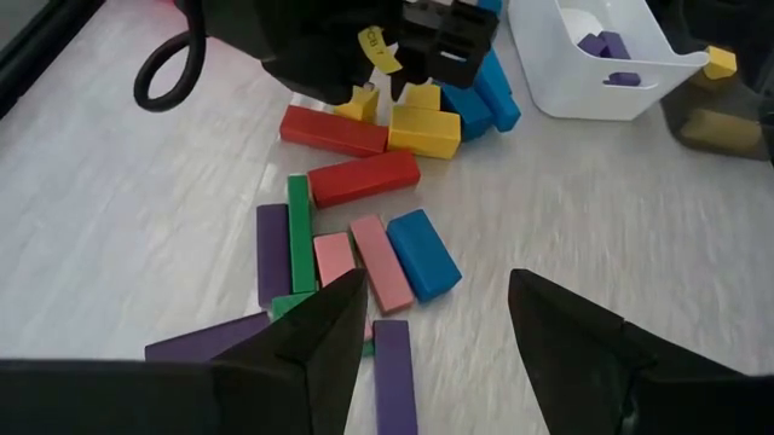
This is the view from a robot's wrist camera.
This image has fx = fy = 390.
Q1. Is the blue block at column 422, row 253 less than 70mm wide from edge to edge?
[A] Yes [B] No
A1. [A] Yes

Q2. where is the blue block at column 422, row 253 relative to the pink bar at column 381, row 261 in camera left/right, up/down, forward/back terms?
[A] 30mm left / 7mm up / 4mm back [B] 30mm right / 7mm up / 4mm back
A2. [B] 30mm right / 7mm up / 4mm back

